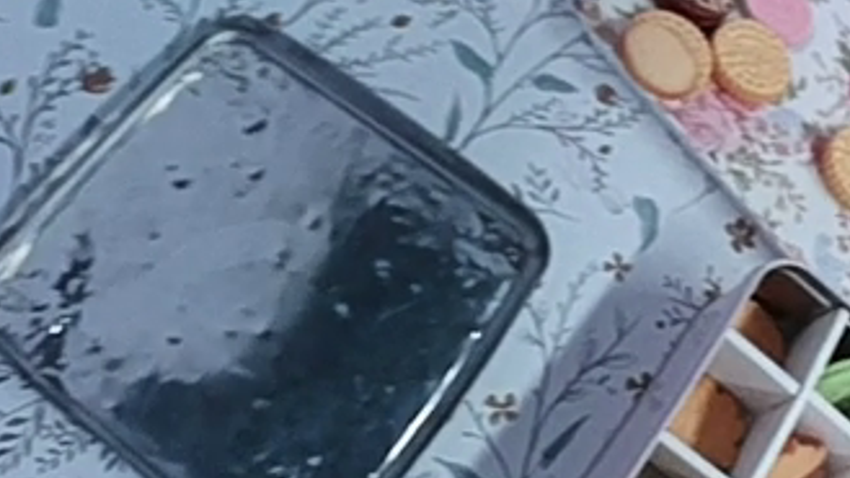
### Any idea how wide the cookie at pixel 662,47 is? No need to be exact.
In reality, the cookie at pixel 662,47 is 5cm wide.

